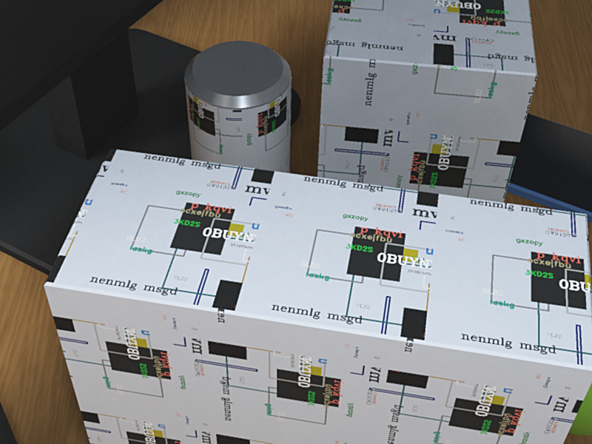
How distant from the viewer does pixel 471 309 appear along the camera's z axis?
251 millimetres

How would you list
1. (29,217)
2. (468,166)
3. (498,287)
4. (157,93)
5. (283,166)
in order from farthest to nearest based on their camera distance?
1. (157,93)
2. (29,217)
3. (283,166)
4. (468,166)
5. (498,287)

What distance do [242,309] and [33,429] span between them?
9.76 inches

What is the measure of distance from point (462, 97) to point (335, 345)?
0.174 metres

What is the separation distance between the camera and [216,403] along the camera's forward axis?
0.285m

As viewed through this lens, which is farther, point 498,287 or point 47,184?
point 47,184

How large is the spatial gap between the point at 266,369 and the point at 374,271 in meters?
0.044

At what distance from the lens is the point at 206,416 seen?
0.292 meters

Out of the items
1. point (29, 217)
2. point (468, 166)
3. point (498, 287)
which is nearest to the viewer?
point (498, 287)

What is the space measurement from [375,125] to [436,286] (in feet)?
0.526

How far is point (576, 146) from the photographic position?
0.595m

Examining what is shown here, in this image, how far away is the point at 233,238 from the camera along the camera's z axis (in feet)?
0.877

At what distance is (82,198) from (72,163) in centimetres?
3.3

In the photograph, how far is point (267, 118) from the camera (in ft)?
1.432

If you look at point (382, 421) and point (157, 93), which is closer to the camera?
point (382, 421)

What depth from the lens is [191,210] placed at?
275mm

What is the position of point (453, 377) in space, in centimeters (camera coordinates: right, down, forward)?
(4.5, 4.4, 25.2)

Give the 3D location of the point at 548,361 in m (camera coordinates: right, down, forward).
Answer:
(0.068, 0.037, 0.239)

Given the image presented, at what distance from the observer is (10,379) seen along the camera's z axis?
0.472 m

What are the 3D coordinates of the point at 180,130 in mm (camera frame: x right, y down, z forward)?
(-77, -61, 596)

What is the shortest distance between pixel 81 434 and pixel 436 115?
237 millimetres

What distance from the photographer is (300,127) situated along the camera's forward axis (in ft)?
2.021

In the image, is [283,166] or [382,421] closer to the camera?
[382,421]
